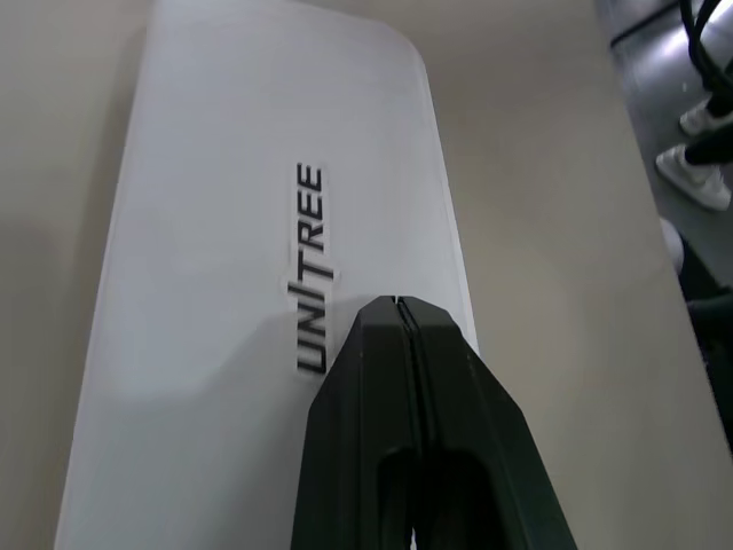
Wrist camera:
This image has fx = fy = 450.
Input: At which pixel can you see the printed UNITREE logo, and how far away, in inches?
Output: (315, 269), 3.9 inches
